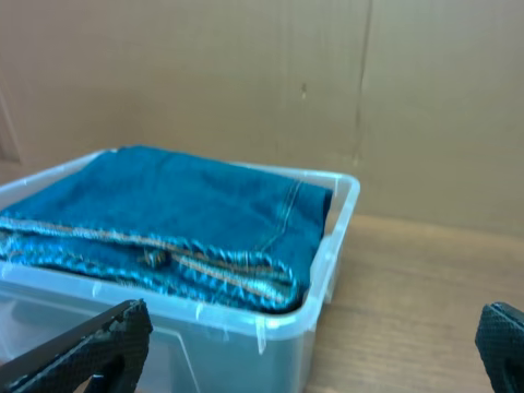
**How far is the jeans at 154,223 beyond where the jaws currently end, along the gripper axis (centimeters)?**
21.4

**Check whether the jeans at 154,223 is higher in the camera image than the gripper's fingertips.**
yes

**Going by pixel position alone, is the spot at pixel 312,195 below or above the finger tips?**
above

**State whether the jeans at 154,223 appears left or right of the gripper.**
left

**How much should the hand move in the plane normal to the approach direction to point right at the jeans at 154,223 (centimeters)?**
14.9 left, 8.8 down

